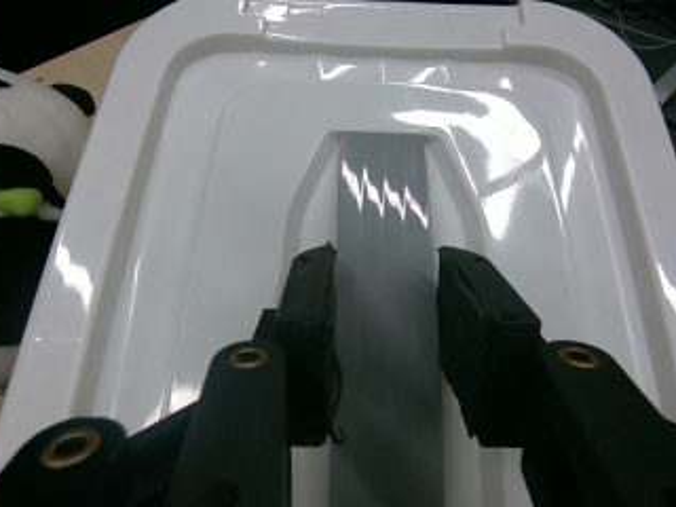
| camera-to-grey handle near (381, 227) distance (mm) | 119 |
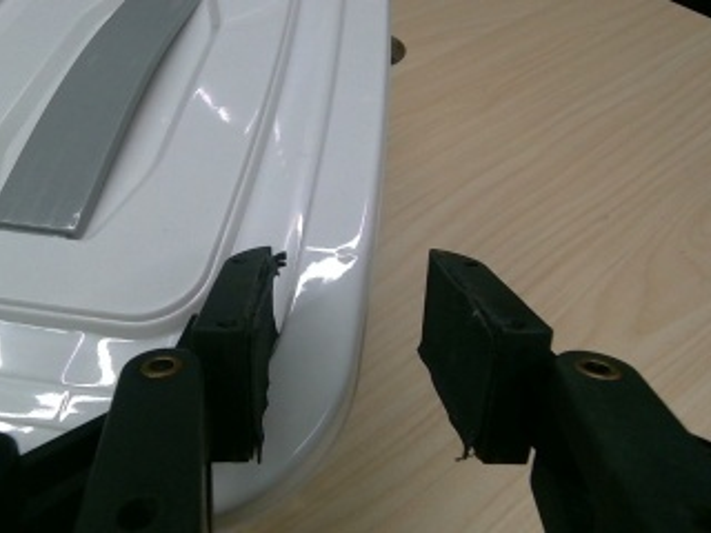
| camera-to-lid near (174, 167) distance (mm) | 125 |
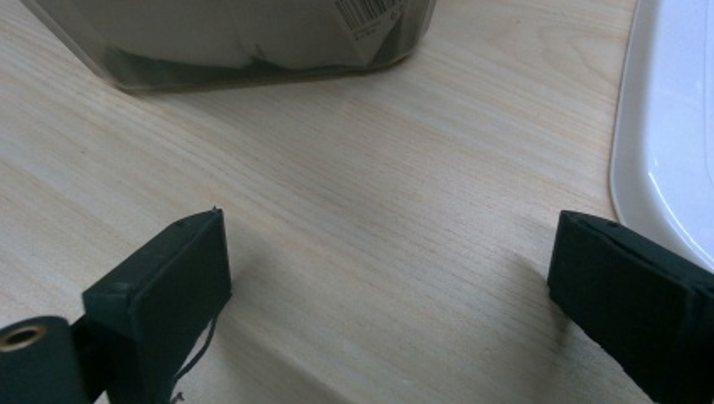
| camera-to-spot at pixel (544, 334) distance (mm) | 94 |
